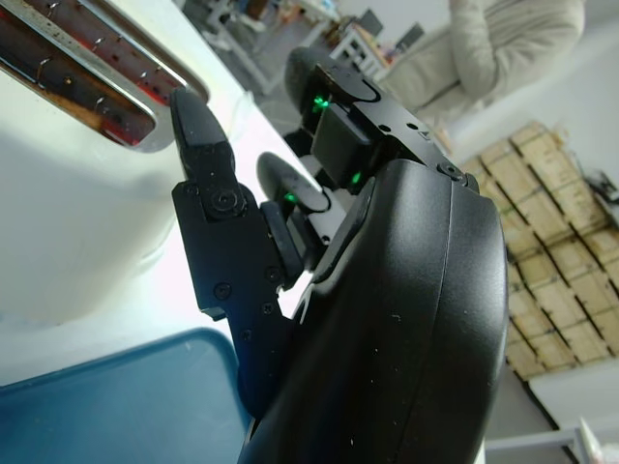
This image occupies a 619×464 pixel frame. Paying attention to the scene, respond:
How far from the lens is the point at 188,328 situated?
0.860 feet

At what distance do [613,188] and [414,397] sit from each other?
141.45 inches

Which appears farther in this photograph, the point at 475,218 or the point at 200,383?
the point at 200,383

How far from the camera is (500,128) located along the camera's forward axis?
9.492 ft

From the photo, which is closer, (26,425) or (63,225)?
(63,225)

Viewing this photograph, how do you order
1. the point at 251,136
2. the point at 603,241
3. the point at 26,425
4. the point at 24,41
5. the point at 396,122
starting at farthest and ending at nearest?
the point at 603,241 > the point at 251,136 > the point at 26,425 > the point at 24,41 > the point at 396,122

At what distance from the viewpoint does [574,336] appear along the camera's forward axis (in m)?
2.52

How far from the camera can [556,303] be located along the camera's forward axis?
257.7cm

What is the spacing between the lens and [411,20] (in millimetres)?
3203

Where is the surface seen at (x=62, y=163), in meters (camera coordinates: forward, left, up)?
(0.099, 0.082, 0.022)

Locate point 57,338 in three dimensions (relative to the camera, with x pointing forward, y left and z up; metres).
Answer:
(0.196, 0.166, -0.075)

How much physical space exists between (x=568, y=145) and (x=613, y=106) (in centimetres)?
45.7

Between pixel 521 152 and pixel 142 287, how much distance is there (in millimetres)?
3356

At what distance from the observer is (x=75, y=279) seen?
0.16 m

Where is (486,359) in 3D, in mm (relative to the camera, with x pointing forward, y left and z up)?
(53, -34, -24)

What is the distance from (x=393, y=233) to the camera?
6.1 centimetres

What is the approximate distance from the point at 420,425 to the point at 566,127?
3.64 meters

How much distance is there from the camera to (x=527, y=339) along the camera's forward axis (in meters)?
2.71

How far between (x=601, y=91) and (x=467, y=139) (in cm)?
110.8

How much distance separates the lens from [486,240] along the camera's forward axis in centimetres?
6.6

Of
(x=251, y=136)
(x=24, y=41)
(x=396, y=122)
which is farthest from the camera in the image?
(x=251, y=136)

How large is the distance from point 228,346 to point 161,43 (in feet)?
0.78

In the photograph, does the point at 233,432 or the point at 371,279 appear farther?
the point at 233,432
